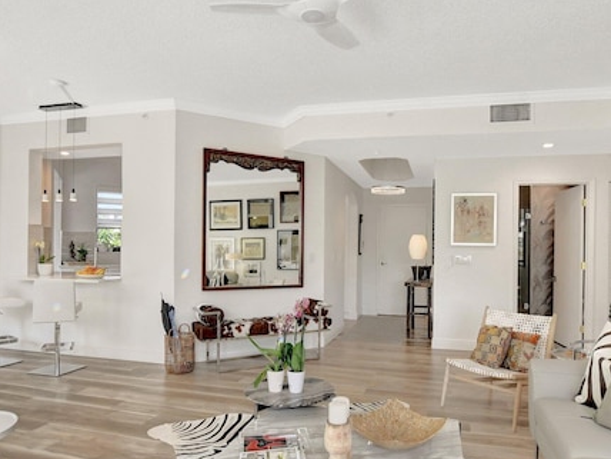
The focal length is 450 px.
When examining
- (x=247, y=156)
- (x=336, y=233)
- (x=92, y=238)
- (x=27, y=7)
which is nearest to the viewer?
(x=27, y=7)

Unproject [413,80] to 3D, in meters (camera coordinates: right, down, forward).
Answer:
(0.98, -1.33, 4.09)

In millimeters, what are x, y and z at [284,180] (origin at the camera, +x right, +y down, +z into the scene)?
(-235, -580, 5549)

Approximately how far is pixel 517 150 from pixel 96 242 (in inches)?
252

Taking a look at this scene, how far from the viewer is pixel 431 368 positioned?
15.2 ft

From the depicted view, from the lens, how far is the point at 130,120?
17.1ft

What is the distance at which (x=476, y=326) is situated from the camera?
17.7 ft

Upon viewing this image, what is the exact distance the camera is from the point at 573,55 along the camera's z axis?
3.44m

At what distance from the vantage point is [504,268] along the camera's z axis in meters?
5.34

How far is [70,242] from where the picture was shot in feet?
25.2

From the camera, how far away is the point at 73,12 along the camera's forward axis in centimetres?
320

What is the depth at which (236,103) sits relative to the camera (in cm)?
498

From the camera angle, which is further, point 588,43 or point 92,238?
point 92,238

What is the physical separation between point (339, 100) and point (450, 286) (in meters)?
2.64

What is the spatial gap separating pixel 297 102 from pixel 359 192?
149 inches

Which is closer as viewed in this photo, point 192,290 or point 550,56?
point 550,56

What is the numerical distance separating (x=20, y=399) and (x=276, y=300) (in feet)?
8.54

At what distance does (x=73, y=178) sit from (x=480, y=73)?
6364 mm

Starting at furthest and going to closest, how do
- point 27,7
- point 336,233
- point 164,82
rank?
point 336,233 > point 164,82 > point 27,7

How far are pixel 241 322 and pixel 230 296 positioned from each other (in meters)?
0.37

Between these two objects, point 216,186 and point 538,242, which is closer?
point 216,186

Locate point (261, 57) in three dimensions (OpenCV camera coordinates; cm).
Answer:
(-34, -138, 377)

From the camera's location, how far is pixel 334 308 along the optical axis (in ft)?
20.6
